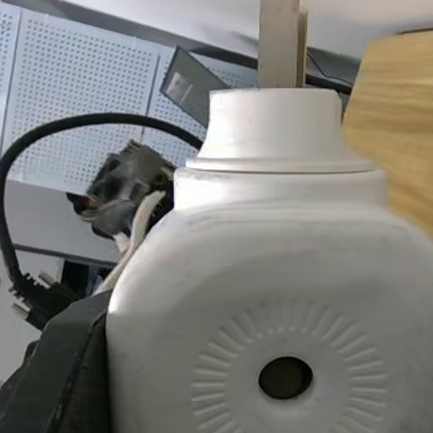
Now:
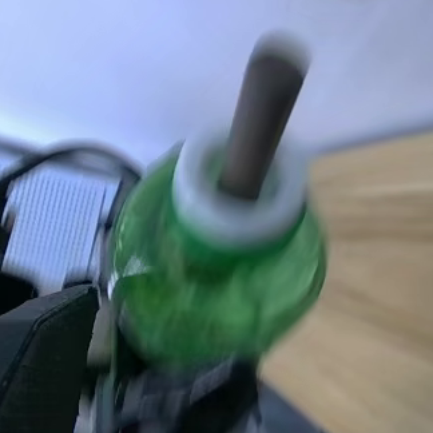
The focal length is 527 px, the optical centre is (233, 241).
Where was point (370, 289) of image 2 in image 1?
[424, 183]
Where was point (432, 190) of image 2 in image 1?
out of view
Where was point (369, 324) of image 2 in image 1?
[418, 217]
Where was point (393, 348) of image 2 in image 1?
out of view
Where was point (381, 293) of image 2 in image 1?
out of view
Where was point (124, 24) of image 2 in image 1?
out of view
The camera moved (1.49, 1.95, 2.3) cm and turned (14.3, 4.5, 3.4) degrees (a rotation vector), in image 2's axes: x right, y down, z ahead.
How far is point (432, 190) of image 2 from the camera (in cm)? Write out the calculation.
Same point in image 1: out of view, so can't triangulate
Estimated depth ≈ 46.4 cm
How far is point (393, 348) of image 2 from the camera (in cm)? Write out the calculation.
Same point in image 1: out of view, so can't triangulate
Estimated depth ≈ 47.7 cm
